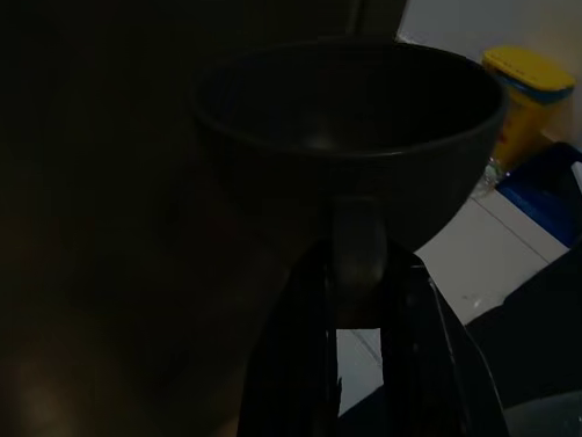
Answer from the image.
Can you measure the spot at (x=347, y=212) to the spot at (x=326, y=158), in cm? -> around 1.3 cm
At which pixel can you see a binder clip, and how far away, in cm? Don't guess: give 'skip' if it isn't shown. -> skip
Would you say the spot at (x=417, y=152) is behind the bowl seen at (x=347, y=129), depth-wise, from the camera's view? Write 1 for yes and 0 for no. Don't guess: give 'skip' if it isn't shown. -> 0
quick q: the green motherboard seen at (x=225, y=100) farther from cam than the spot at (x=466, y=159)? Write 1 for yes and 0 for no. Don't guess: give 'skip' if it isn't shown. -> skip
Which object, the spot at (x=415, y=289) or the spot at (x=386, y=205), has more distance to the camera? -> the spot at (x=386, y=205)
